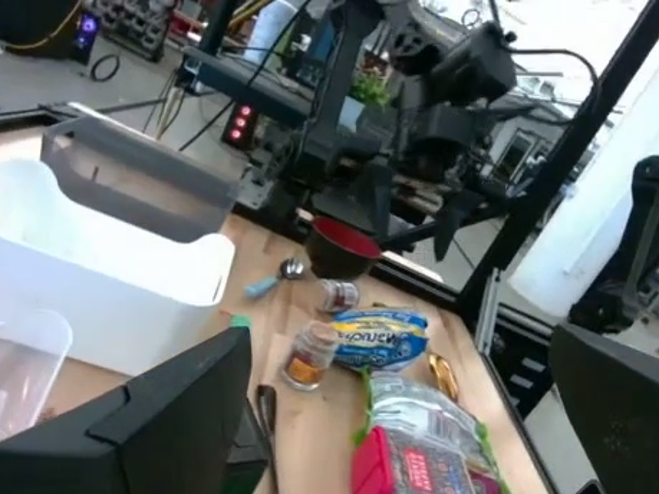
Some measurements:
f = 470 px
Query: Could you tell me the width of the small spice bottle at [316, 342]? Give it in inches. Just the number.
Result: 1.5
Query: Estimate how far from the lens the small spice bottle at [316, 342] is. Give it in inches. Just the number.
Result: 16.6
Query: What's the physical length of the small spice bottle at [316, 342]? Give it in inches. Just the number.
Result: 2.6
